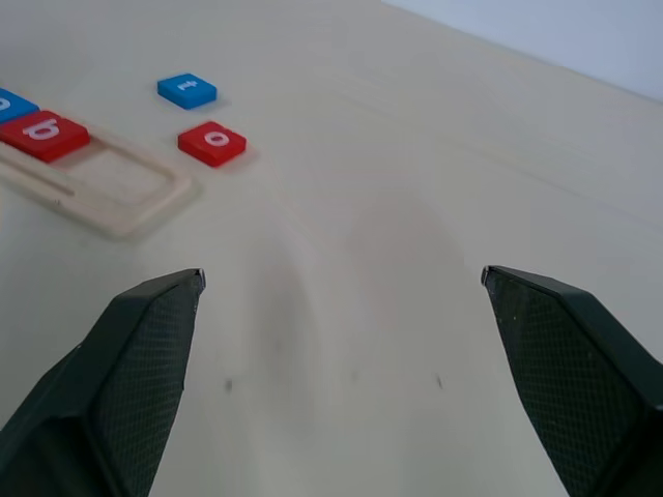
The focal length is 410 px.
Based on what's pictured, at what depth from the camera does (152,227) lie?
0.223 metres

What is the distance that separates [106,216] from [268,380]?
0.130 m

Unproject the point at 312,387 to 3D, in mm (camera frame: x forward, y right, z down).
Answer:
(174, -6, 60)

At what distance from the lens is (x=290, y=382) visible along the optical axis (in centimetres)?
17.4

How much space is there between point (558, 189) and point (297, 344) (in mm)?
279

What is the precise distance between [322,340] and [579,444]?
0.437 feet

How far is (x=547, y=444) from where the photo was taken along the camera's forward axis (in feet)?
0.249

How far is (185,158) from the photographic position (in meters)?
0.275

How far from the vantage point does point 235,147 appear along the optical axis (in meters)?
0.278

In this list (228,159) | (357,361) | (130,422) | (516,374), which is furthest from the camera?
(228,159)

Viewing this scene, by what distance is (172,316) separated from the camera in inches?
3.27

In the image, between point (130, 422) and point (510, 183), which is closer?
point (130, 422)

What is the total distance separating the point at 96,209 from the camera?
22.3 cm

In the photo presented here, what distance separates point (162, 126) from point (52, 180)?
0.095 m

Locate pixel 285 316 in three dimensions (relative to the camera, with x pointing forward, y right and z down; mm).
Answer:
(198, -19, 33)

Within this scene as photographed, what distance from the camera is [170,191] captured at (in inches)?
9.73

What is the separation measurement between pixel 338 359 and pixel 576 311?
0.421 feet

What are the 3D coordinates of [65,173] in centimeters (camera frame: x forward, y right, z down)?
(23.8, -15.3, -4.4)

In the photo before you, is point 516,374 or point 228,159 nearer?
point 516,374

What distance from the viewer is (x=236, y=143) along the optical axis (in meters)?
0.282

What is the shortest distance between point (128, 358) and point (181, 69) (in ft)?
1.236

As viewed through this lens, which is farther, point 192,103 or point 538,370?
point 192,103

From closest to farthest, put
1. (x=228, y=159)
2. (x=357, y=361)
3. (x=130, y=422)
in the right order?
(x=130, y=422)
(x=357, y=361)
(x=228, y=159)
